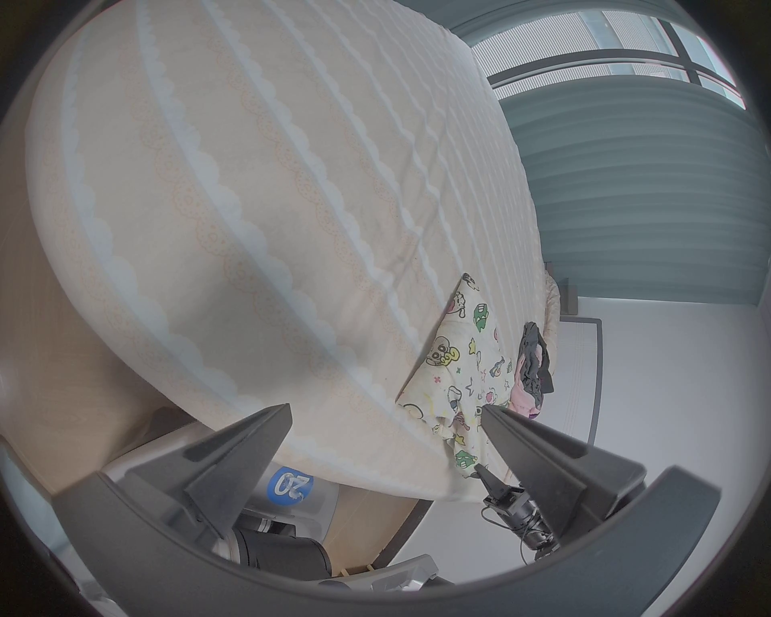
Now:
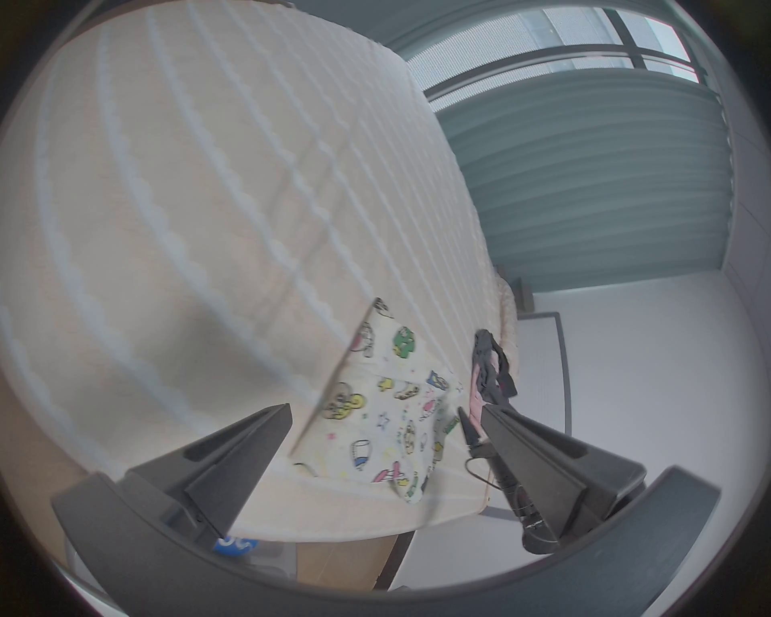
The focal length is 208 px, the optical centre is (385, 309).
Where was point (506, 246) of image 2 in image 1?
[558, 243]
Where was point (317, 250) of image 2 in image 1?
[430, 223]
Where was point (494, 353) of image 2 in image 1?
[539, 347]
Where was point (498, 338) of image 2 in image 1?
[542, 334]
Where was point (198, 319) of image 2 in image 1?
[350, 264]
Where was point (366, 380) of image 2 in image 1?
[461, 336]
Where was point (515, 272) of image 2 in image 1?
[562, 272]
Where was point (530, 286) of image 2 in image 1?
[576, 288]
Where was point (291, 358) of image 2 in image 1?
[409, 311]
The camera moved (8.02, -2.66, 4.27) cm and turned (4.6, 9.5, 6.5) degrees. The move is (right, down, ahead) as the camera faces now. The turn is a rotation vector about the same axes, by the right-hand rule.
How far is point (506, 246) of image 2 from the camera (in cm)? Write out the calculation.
In image 1: (558, 243)
Lens distortion: too large to triangulate
Estimated depth: about 150.5 cm
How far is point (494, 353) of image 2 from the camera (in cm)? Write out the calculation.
In image 1: (539, 347)
Lens distortion: too large to triangulate
Estimated depth: about 73.0 cm
